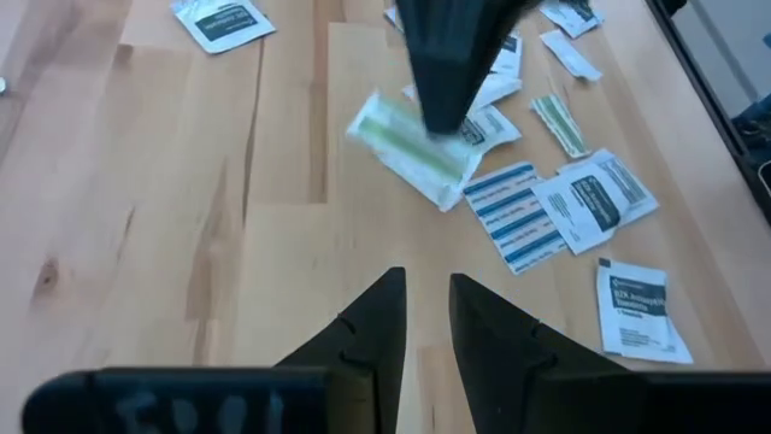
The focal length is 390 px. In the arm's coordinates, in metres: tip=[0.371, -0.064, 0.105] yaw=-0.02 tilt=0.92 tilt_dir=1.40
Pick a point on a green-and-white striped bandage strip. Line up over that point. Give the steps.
Green-and-white striped bandage strip: pixel (547, 106)
Where the gripper would land: (373, 361)
Error right in the image: about 0.124 m
Error up in the image: about 0.183 m
Image right, in the arm's axes = (cos(yaw), sin(yaw)) = (cos(-0.02), sin(-0.02)) = (1.000, -0.020)
Image up, in the arm's axes = (-sin(yaw), cos(yaw)) = (0.020, 1.000)
Move = error right * image right + error up * image up = 0.124 * (1.000, -0.020) + 0.183 * (0.020, 1.000) = (0.128, 0.181) m
New position = tip + move = (0.371, -0.064) + (0.128, 0.181) = (0.499, 0.117) m
Distance to move = sqrt(0.128^2 + 0.181^2) = 0.222 m
Lined up before moving (within 0.02 m)? 0.222 >= 0.02, so no
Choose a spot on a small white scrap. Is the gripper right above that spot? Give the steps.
Small white scrap: pixel (576, 64)
Where the gripper would land: (373, 361)
Error right in the image: about 0.160 m
Error up in the image: about 0.234 m
Image right, in the arm's axes = (cos(yaw), sin(yaw)) = (cos(-0.02), sin(-0.02)) = (1.000, -0.020)
Image up, in the arm's axes = (-sin(yaw), cos(yaw)) = (0.020, 1.000)
Move = error right * image right + error up * image up = 0.160 * (1.000, -0.020) + 0.234 * (0.020, 1.000) = (0.165, 0.231) m
New position = tip + move = (0.371, -0.064) + (0.165, 0.231) = (0.536, 0.167) m
Distance to move = sqrt(0.165^2 + 0.231^2) = 0.284 m
Lined up (within 0.02 m)? 0.284 >= 0.02, so no
